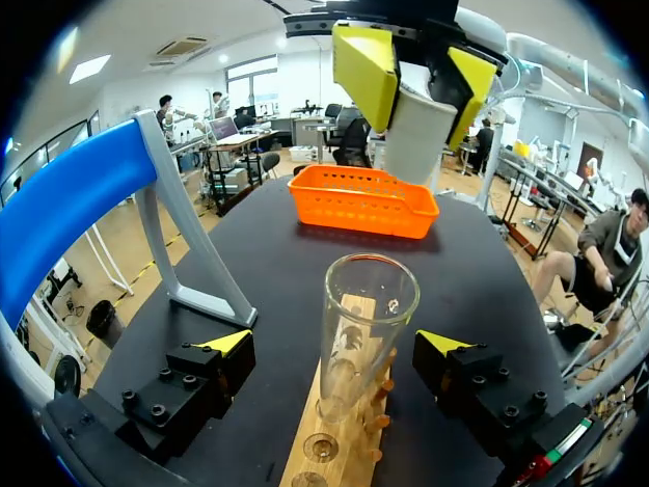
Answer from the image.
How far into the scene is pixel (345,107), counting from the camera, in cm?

276.3 cm

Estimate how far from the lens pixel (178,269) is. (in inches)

13.8 in

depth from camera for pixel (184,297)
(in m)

0.281 m

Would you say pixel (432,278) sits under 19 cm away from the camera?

no

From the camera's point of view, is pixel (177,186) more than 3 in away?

yes

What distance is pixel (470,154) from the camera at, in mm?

3441 mm

